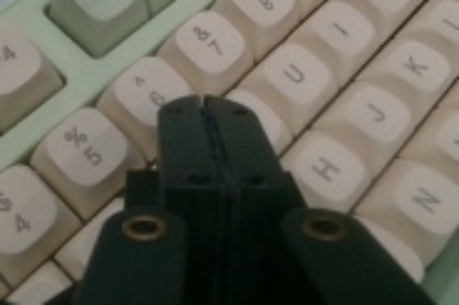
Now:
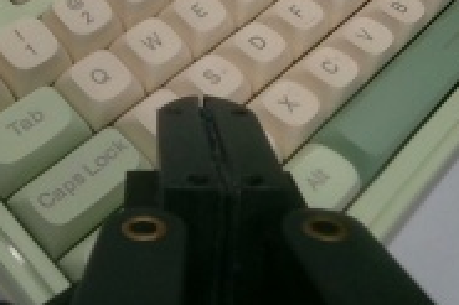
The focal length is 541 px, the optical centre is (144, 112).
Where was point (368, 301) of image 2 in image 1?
on the gripper
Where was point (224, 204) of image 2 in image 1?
on the gripper
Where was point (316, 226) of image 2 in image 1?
on the gripper
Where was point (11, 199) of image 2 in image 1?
out of view
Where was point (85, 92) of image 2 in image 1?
out of view
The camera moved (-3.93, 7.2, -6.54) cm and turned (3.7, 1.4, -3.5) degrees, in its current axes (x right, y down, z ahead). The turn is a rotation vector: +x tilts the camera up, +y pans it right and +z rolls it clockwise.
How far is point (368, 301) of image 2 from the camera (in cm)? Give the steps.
Match in image 1: it moves with the camera, so can't triangulate
Estimated depth ≈ 5.6 cm
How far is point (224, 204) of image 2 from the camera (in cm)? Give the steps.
Match in image 1: it moves with the camera, so can't triangulate
Estimated depth ≈ 7.6 cm
